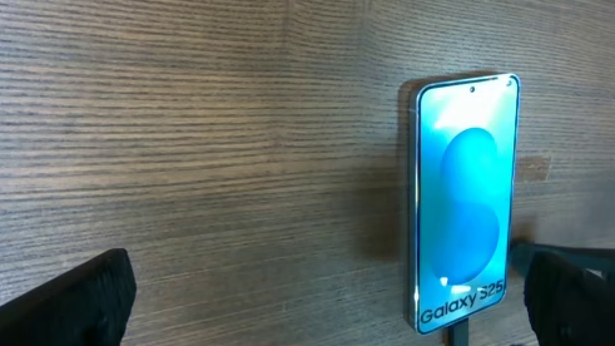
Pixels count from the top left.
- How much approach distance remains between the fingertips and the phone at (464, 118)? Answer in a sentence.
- Only counting the approach direction, the phone is forward of the fingertip plane by 12.1 centimeters.
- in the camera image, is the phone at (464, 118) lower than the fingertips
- No.
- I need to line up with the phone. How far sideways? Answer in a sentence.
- Taken left-right from the claw, the phone is located 6.7 centimeters right.
